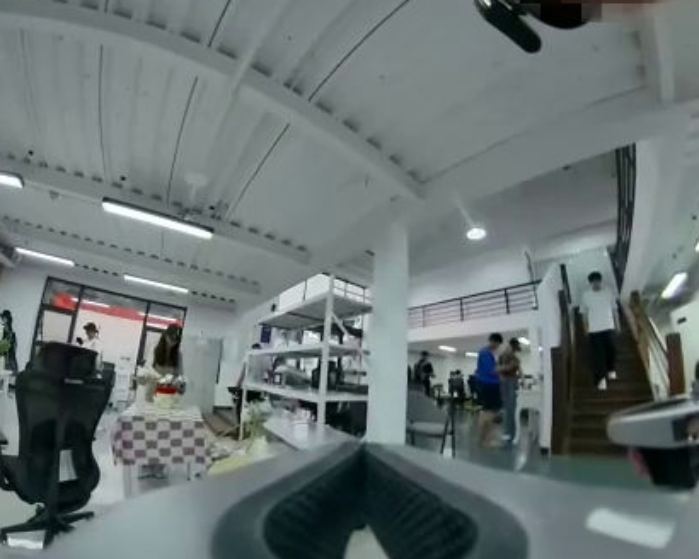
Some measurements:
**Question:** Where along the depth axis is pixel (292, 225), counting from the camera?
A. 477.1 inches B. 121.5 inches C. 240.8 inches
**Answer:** B.

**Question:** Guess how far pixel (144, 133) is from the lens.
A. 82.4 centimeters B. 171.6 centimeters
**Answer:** B.

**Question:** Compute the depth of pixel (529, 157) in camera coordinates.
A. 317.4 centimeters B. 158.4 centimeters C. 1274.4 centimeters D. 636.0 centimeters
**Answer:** B.

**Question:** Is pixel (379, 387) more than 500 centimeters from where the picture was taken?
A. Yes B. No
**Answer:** B.

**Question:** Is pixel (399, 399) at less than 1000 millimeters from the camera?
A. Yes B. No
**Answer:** B.

